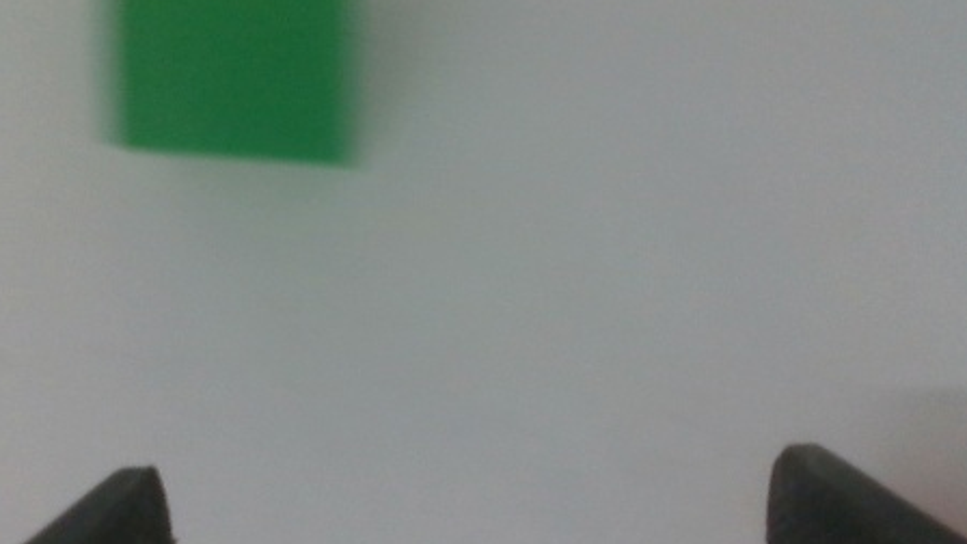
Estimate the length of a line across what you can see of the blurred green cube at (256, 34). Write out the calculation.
Actual size ≈ 5.0 cm
Edge pixels: (114, 24), (353, 41)
Apparent size = √((353 - 114)² + (41 - 24)²) = 240 px
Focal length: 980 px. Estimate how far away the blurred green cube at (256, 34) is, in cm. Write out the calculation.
Distance = focal length × actual size / apparent size = 980 × 5.0 / 240 = 20.4 cm
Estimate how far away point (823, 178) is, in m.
0.28
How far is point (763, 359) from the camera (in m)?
0.28
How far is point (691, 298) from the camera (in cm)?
27.4
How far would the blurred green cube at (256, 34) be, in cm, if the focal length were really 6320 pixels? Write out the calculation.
Distance = focal length × actual size / apparent size = 6320 × 5.0 / 240 = 131.7 cm
